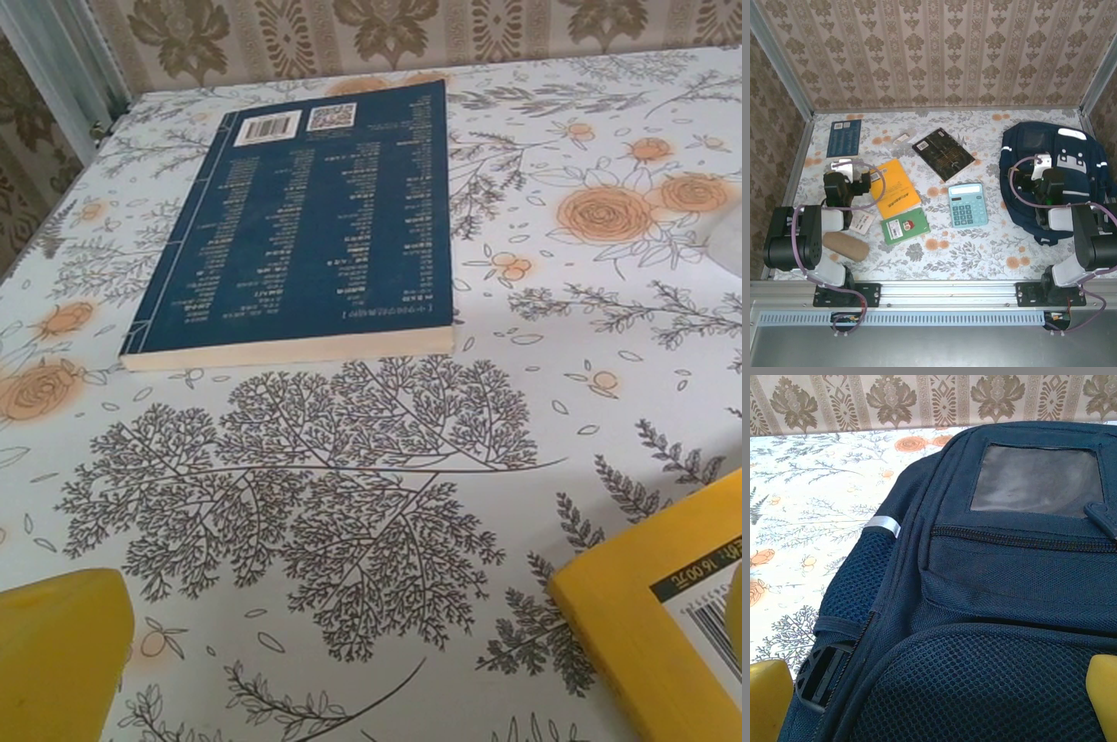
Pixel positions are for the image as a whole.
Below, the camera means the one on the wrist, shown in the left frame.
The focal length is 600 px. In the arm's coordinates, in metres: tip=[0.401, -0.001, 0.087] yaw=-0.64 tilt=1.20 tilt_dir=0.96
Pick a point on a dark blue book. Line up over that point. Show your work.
Dark blue book: pixel (304, 215)
Spot straight below the gripper: (457, 708)
Gap right in the image ~ -0.056 m
Gap up in the image ~ 0.193 m
Image right, in the arm's axes = (cos(yaw), sin(yaw)) = (cos(-0.64), sin(-0.64)) = (0.802, -0.597)
Image up, in the arm's axes = (-sin(yaw), cos(yaw)) = (0.597, 0.802)
Move = gap right * image right + gap up * image up = -0.056 * (0.802, -0.597) + 0.193 * (0.597, 0.802) = (0.070, 0.188) m
Goal = tip + move = (0.401, -0.001) + (0.070, 0.188) = (0.471, 0.187) m
Distance to move = sqrt(0.070**2 + 0.188**2) = 0.201 m
Lined up before moving (within 0.02 m)? 0.201 >= 0.02, so no
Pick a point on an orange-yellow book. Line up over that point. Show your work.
Orange-yellow book: pixel (736, 535)
Spot straight below the gripper: (457, 708)
Gap right in the image ~ 0.073 m
Gap up in the image ~ 0.033 m
Image right, in the arm's axes = (cos(yaw), sin(yaw)) = (cos(-0.64), sin(-0.64)) = (0.802, -0.597)
Image up, in the arm's axes = (-sin(yaw), cos(yaw)) = (0.597, 0.802)
Move = gap right * image right + gap up * image up = 0.073 * (0.802, -0.597) + 0.033 * (0.597, 0.802) = (0.078, -0.017) m
Goal = tip + move = (0.401, -0.001) + (0.078, -0.017) = (0.479, -0.018) m
Distance to move = sqrt(0.078**2 + (-0.017)**2) = 0.080 m
Lined up before moving (within 0.02 m)? 0.080 >= 0.02, so no
